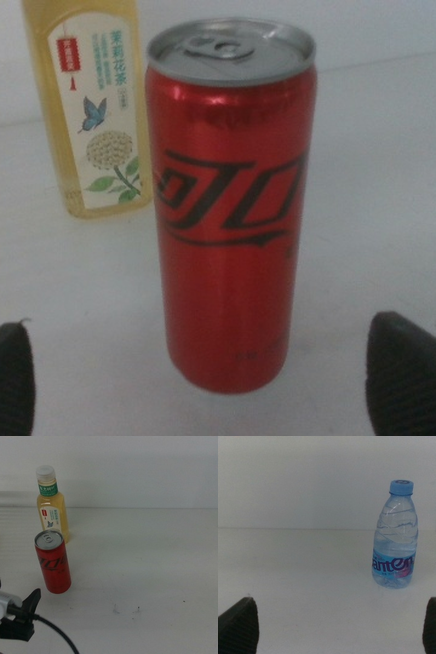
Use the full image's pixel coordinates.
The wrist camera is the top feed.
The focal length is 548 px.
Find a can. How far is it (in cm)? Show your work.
Location: (231, 199)
Edges: (155, 206), (302, 206)
Size in pixels = 302 − 155 = 147 px
Actual size ≈ 5.2 cm
Distance = focal length × actual size / size in pixels = 548 × 5.2 / 147 = 19.4 cm
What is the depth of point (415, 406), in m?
0.096
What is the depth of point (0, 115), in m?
0.474
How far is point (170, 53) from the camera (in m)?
0.175
